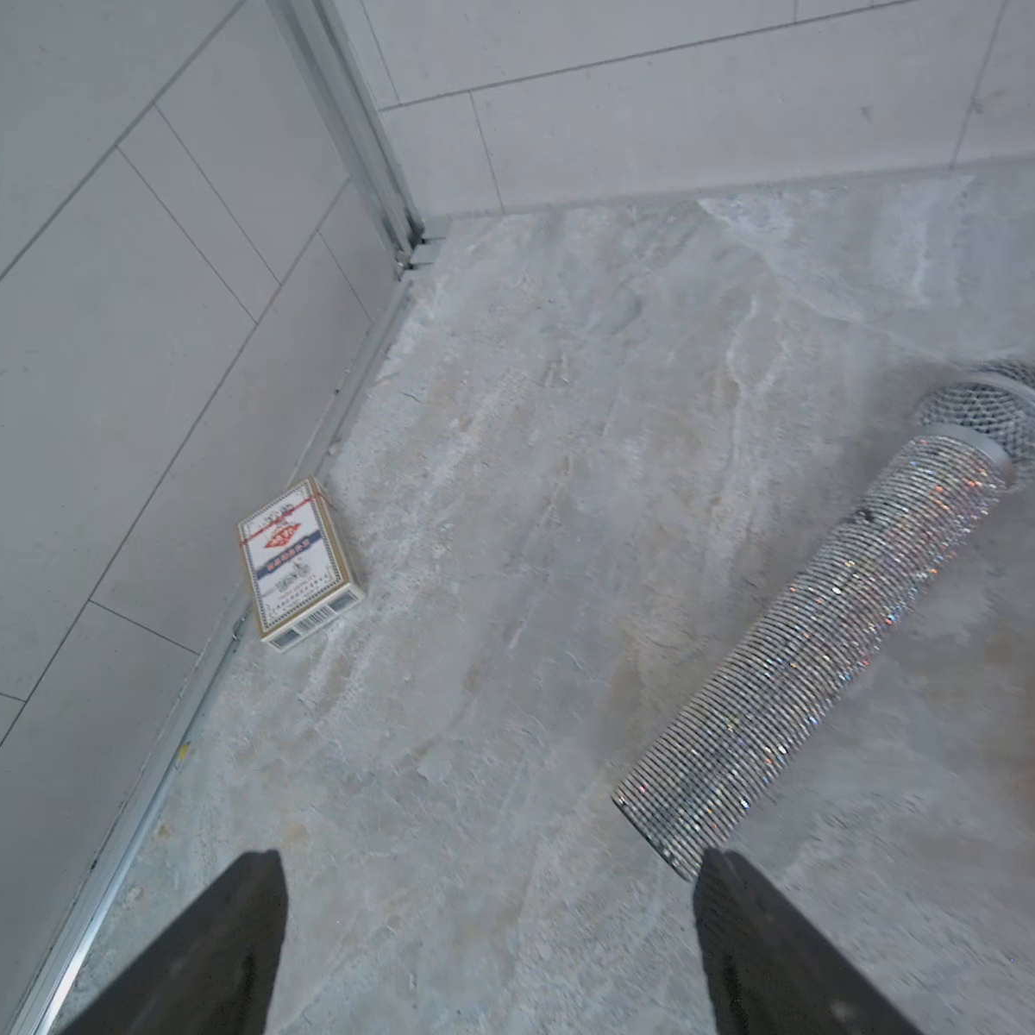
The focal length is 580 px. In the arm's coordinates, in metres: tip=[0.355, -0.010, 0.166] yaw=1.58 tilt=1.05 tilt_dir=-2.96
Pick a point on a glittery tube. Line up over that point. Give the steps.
Glittery tube: at (753, 713)
Going straight down, the gripper lands at: (616, 894)
Offset right in the image ≈ 0.058 m
Offset up in the image ≈ 0.049 m
Image right, in the arm's axes = (cos(yaw), sin(yaw)) = (cos(1.58), sin(1.58)) = (-0.009, 1.000)
Image up, in the arm's axes = (-sin(yaw), cos(yaw)) = (-1.000, -0.009)
Move = offset right · image right + offset up · image up = 0.058 · (-0.009, 1.000) + 0.049 · (-1.000, -0.009) = (-0.050, 0.058) m
Goal = tip + move = (0.355, -0.010) + (-0.050, 0.058) = (0.305, 0.048) m
Length of the move = √((-0.050)² + 0.058²) = 0.077 m
Lined up before the move (within 0.02 m)? 0.077 ≥ 0.02, so no
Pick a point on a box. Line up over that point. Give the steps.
Box: at (304, 591)
Going straight down, the gripper lands at: (616, 894)
Offset right in the image ≈ -0.152 m
Offset up in the image ≈ 0.136 m
Image right, in the arm's axes = (cos(yaw), sin(yaw)) = (cos(1.58), sin(1.58)) = (-0.009, 1.000)
Image up, in the arm's axes = (-sin(yaw), cos(yaw)) = (-1.000, -0.009)
Move = offset right · image right + offset up · image up = -0.152 · (-0.009, 1.000) + 0.136 · (-1.000, -0.009) = (-0.135, -0.153) m
Goal = tip + move = (0.355, -0.010) + (-0.135, -0.153) = (0.220, -0.163) m
Length of the move = √((-0.135)² + (-0.153)²) = 0.204 m
Lined up before the move (within 0.02 m)? 0.204 ≥ 0.02, so no
